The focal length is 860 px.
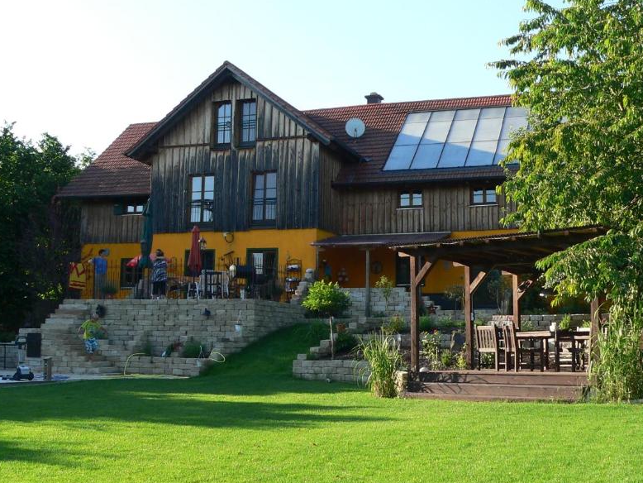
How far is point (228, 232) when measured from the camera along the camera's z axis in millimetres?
29052

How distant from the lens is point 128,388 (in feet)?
53.2

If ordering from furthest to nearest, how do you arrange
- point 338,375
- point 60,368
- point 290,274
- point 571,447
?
point 290,274, point 60,368, point 338,375, point 571,447

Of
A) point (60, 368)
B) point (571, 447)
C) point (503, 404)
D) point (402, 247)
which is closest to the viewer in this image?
point (571, 447)

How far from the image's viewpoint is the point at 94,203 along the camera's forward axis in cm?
3254

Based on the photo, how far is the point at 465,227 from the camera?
90.6 ft

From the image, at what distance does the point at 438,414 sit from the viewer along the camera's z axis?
11.1 metres

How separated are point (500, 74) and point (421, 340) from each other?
231 inches

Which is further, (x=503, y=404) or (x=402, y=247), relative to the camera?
(x=402, y=247)

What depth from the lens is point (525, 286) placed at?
17313mm

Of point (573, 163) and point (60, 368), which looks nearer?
point (573, 163)

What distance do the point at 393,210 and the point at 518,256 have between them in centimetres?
1324

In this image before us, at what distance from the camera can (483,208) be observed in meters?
27.5

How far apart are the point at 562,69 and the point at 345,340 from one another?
787cm

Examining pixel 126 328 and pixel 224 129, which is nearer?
pixel 126 328

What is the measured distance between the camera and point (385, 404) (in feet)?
41.9

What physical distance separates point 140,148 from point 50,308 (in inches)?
286

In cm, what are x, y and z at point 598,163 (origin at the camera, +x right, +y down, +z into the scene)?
(443, -125, 1355)

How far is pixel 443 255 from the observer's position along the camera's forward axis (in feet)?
47.8

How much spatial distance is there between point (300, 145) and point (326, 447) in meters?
20.7

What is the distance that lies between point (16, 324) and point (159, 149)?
10572 mm

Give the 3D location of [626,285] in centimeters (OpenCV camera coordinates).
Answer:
(440, 64, 1221)

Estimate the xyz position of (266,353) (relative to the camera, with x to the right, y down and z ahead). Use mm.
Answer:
(-1311, 2678, 20644)
